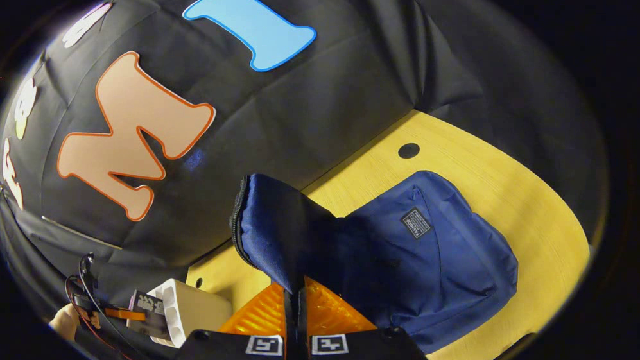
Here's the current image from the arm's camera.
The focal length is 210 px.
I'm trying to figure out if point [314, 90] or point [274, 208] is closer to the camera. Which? point [274, 208]
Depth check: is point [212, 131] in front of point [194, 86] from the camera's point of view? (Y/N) N
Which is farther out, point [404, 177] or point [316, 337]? point [404, 177]
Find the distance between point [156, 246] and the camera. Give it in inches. 17.3 inches
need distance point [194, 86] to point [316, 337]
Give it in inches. 18.1 inches
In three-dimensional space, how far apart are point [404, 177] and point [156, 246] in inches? 28.3 inches
